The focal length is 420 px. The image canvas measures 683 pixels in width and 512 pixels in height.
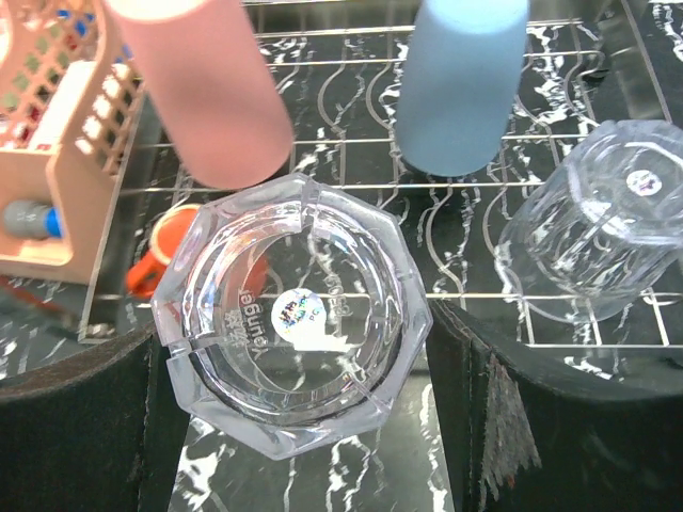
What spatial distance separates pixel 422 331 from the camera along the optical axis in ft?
0.359

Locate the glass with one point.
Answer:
(288, 426)

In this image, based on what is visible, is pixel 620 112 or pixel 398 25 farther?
pixel 398 25

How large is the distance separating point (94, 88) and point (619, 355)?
0.422 metres

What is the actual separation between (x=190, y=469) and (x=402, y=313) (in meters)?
0.237

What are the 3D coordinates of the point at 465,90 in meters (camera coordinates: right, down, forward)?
(0.068, -0.094, 0.231)

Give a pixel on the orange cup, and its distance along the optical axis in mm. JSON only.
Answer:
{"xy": [154, 256], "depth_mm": 239}

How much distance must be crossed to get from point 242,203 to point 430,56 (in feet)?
0.530

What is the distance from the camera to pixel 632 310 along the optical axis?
0.972 feet

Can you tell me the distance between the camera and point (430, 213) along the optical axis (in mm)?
339

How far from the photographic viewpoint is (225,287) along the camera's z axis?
113 mm

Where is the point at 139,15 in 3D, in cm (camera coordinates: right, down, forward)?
(-9.4, -11.3, 19.1)

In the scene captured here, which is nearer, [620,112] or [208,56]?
[208,56]

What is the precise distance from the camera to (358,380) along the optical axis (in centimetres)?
10.8

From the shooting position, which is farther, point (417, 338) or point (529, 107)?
point (529, 107)

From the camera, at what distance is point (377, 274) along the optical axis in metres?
0.115

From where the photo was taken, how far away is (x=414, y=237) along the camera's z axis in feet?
1.087

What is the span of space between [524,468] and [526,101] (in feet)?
1.242

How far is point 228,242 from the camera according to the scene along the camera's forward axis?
0.114 meters
